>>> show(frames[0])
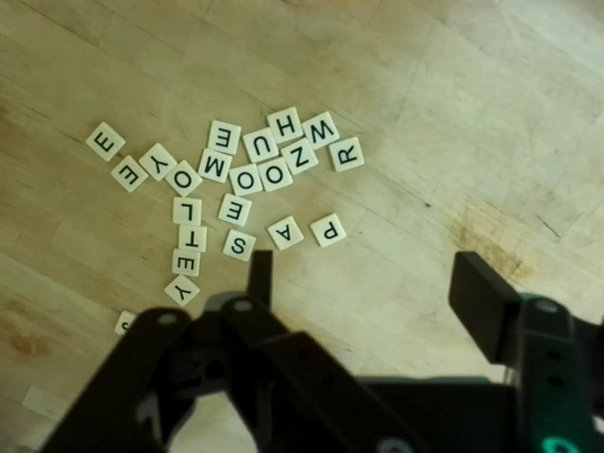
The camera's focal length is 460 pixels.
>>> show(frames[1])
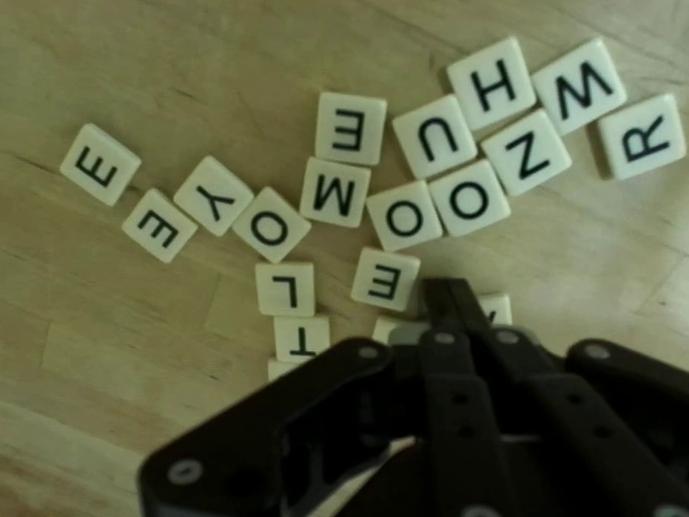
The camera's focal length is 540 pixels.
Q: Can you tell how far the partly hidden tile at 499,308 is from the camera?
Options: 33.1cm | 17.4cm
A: 17.4cm
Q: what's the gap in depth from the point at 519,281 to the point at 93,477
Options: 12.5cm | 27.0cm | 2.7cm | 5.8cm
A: 5.8cm
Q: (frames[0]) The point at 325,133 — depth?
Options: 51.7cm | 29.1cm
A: 29.1cm
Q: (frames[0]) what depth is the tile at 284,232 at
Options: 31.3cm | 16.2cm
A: 31.3cm
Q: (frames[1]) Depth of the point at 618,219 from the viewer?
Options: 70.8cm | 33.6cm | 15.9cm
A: 15.9cm
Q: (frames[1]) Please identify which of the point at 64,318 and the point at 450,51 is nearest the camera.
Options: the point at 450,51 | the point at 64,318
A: the point at 450,51
